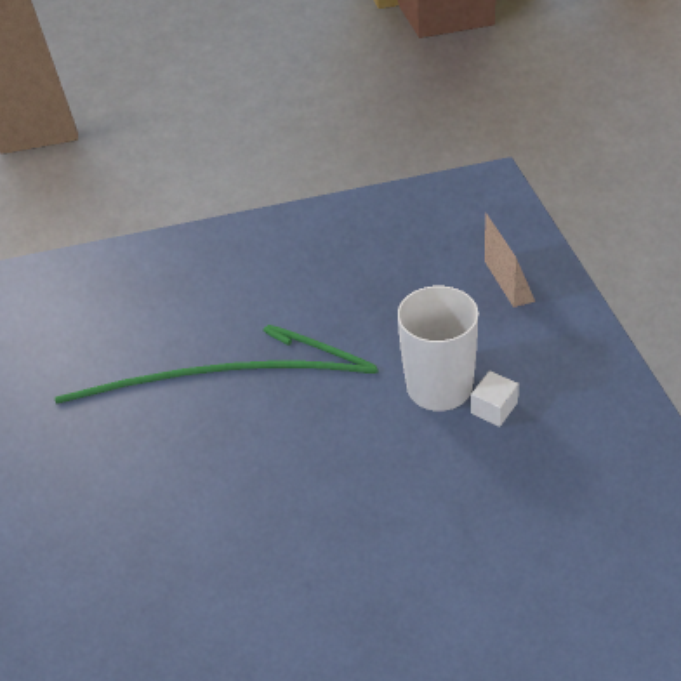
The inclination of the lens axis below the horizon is 45 deg.
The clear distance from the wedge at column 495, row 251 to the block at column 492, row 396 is 10.2 centimeters.
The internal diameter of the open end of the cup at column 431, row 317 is 5.9 centimeters.
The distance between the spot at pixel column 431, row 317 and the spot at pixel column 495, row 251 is 12.1 centimeters.
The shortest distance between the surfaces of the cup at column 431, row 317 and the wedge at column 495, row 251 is 8.4 centimeters.
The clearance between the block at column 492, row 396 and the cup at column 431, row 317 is 0.8 centimeters.
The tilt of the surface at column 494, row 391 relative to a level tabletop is 1 deg.
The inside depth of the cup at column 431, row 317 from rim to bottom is 8.1 centimeters.
